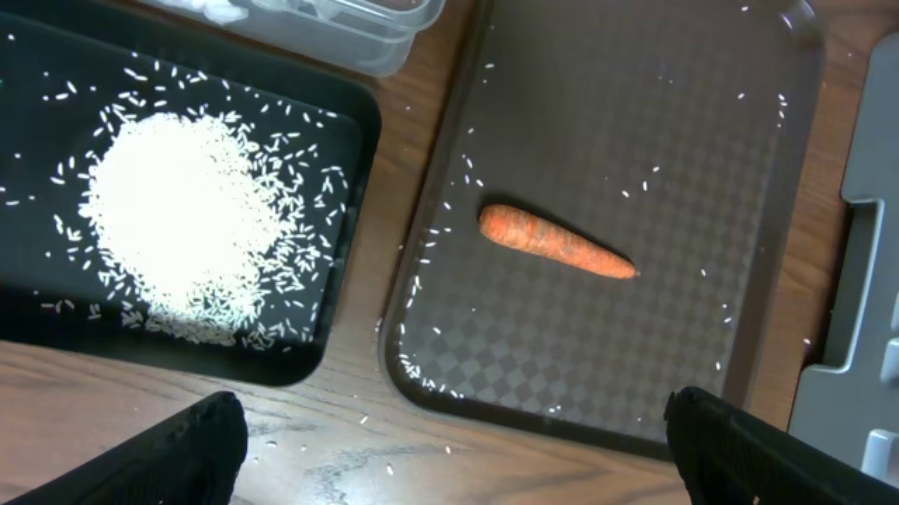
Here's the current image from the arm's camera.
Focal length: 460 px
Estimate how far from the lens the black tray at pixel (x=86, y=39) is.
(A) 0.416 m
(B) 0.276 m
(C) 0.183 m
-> B
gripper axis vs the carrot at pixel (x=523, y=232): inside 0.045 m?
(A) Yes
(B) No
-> B
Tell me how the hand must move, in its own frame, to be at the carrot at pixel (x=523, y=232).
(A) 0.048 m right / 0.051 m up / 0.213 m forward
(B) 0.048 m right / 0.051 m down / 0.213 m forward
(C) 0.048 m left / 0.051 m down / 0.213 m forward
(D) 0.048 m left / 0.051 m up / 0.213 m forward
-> B
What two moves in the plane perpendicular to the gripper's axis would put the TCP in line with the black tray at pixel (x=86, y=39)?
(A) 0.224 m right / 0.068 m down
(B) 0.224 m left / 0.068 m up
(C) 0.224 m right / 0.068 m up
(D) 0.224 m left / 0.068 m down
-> B
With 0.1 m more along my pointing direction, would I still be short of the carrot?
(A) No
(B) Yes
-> B
